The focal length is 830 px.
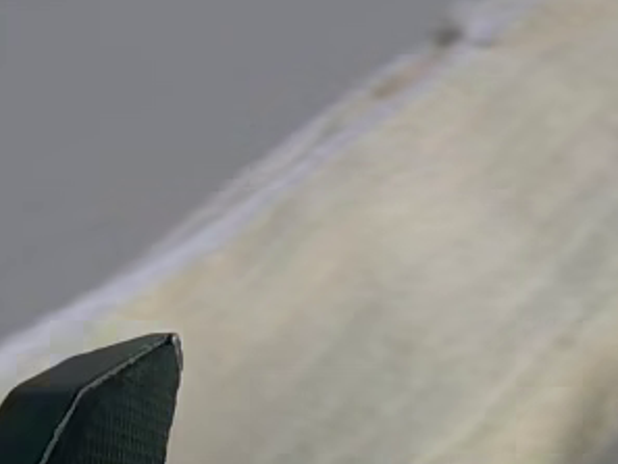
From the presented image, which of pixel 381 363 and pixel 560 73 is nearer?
pixel 381 363

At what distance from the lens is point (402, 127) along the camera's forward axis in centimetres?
22.3

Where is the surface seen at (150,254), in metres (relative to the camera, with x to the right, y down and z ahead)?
(-0.038, 0.006, 0.204)

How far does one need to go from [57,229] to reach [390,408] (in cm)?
10.9

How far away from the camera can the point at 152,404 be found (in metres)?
0.096

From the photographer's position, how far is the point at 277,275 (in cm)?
18.8

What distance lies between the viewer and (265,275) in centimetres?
18.9

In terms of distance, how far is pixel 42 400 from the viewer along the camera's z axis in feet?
0.251

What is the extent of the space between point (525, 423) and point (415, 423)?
2.0cm

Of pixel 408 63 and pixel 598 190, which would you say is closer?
pixel 598 190

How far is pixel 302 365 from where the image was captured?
164 mm

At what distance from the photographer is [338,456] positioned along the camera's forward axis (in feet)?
0.476

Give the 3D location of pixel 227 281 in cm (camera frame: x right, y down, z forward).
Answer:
(-1.8, 1.2, 19.1)

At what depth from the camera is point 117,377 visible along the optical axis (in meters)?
0.085

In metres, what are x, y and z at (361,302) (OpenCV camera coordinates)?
(0.011, 0.015, 0.174)

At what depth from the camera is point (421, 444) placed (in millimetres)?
145

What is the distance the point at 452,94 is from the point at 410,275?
0.074 m

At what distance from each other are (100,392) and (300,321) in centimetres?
9.6

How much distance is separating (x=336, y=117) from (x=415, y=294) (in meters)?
0.077

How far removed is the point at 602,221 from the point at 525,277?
2.4 cm
